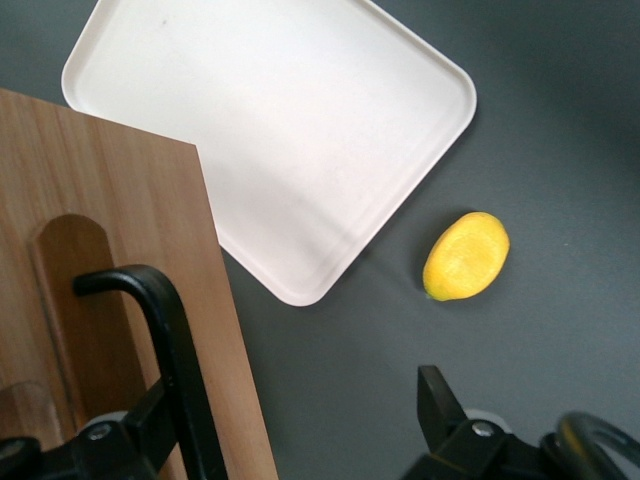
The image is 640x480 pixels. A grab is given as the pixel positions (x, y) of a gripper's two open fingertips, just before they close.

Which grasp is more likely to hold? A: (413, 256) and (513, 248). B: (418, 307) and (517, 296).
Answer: A

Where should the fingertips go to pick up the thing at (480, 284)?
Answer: [[426, 232], [498, 280]]

